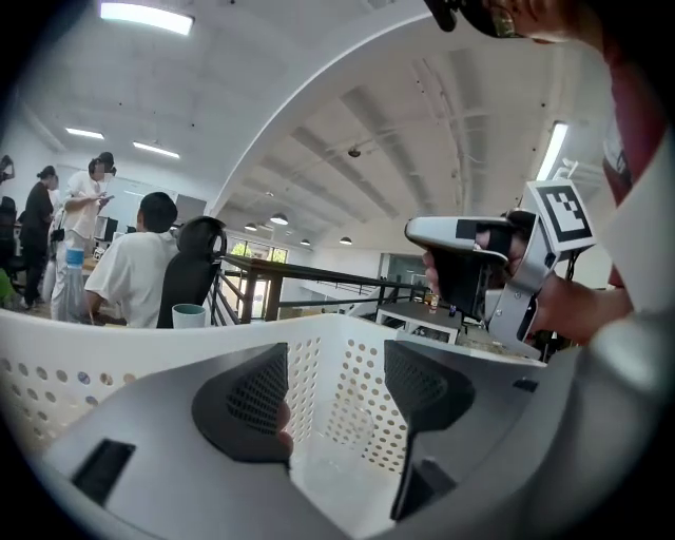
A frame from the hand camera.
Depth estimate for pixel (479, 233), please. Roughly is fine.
0.1 m
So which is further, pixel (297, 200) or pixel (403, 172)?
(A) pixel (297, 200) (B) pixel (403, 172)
(A) pixel (297, 200)
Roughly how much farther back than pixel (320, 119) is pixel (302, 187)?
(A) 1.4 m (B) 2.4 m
(B) 2.4 m
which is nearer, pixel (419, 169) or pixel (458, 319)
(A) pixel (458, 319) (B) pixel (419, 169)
(A) pixel (458, 319)
